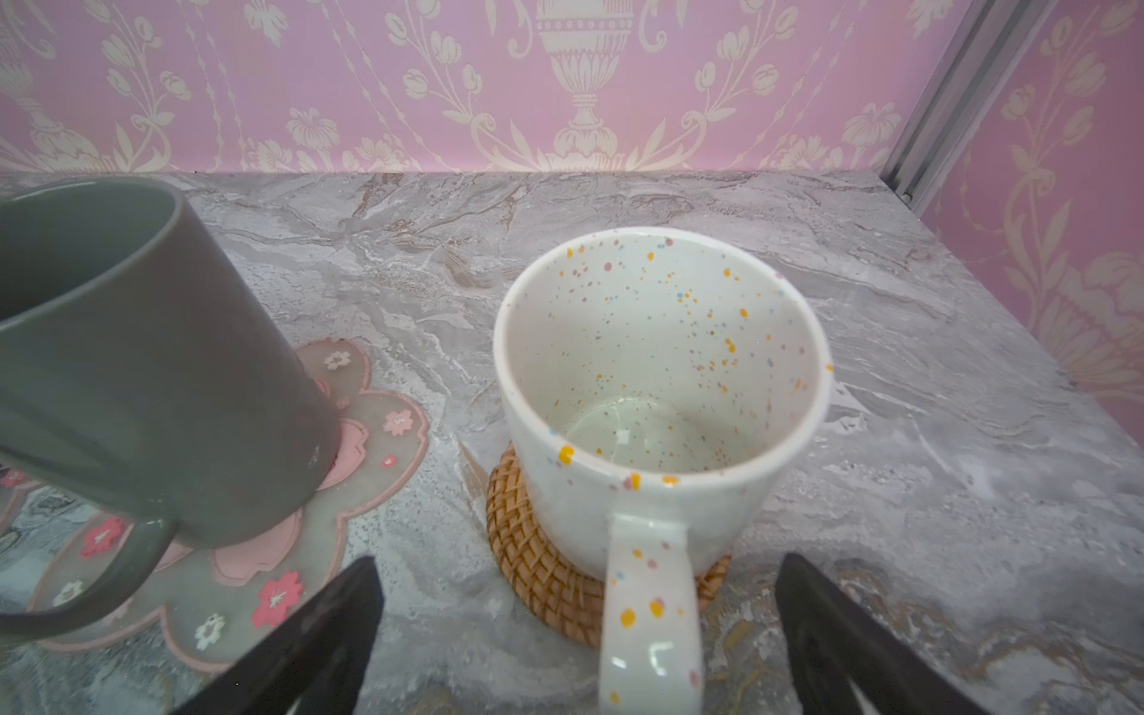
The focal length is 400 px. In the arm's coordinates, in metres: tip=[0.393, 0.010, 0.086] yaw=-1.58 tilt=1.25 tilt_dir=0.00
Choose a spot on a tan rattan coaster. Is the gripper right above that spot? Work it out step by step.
Tan rattan coaster: pixel (562, 594)
Spot straight below the gripper: (575, 649)
Error right in the image ≈ -0.004 m
Error up in the image ≈ 0.016 m
Image right, in the arm's axes = (cos(yaw), sin(yaw)) = (cos(-1.58), sin(-1.58)) = (-0.009, -1.000)
Image up, in the arm's axes = (-sin(yaw), cos(yaw)) = (1.000, -0.009)
Move = error right · image right + error up · image up = -0.004 · (-0.009, -1.000) + 0.016 · (1.000, -0.009) = (0.016, 0.004) m
New position = tip + move = (0.393, 0.010) + (0.016, 0.004) = (0.409, 0.014) m
Length of the move = √(0.016² + 0.004²) = 0.016 m
Lined up (within 0.02 m)? 0.016 < 0.02, so yes
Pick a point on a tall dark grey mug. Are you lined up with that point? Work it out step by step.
Tall dark grey mug: pixel (164, 410)
Spot straight below the gripper: (575, 649)
Error right in the image ≈ -0.123 m
Error up in the image ≈ 0.044 m
Image right, in the arm's axes = (cos(yaw), sin(yaw)) = (cos(-1.58), sin(-1.58)) = (-0.009, -1.000)
Image up, in the arm's axes = (-sin(yaw), cos(yaw)) = (1.000, -0.009)
Move = error right · image right + error up · image up = -0.123 · (-0.009, -1.000) + 0.044 · (1.000, -0.009) = (0.045, 0.123) m
New position = tip + move = (0.393, 0.010) + (0.045, 0.123) = (0.438, 0.133) m
Length of the move = √(0.045² + 0.123²) = 0.131 m
Lined up (within 0.02 m)? 0.131 ≥ 0.02, so no
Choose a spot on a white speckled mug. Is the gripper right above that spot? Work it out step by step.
White speckled mug: pixel (661, 351)
Spot straight below the gripper: (575, 649)
Error right in the image ≈ 0.039 m
Error up in the image ≈ 0.090 m
Image right, in the arm's axes = (cos(yaw), sin(yaw)) = (cos(-1.58), sin(-1.58)) = (-0.009, -1.000)
Image up, in the arm's axes = (-sin(yaw), cos(yaw)) = (1.000, -0.009)
Move = error right · image right + error up · image up = 0.039 · (-0.009, -1.000) + 0.090 · (1.000, -0.009) = (0.090, -0.040) m
New position = tip + move = (0.393, 0.010) + (0.090, -0.040) = (0.483, -0.030) m
Length of the move = √(0.090² + (-0.040)²) = 0.098 m
Lined up (within 0.02 m)? 0.098 ≥ 0.02, so no
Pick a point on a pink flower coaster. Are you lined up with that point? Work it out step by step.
Pink flower coaster: pixel (220, 597)
Spot straight below the gripper: (575, 649)
Error right in the image ≈ -0.140 m
Error up in the image ≈ 0.017 m
Image right, in the arm's axes = (cos(yaw), sin(yaw)) = (cos(-1.58), sin(-1.58)) = (-0.009, -1.000)
Image up, in the arm's axes = (-sin(yaw), cos(yaw)) = (1.000, -0.009)
Move = error right · image right + error up · image up = -0.140 · (-0.009, -1.000) + 0.017 · (1.000, -0.009) = (0.018, 0.140) m
New position = tip + move = (0.393, 0.010) + (0.018, 0.140) = (0.411, 0.150) m
Length of the move = √(0.018² + 0.140²) = 0.141 m
Lined up (within 0.02 m)? 0.141 ≥ 0.02, so no
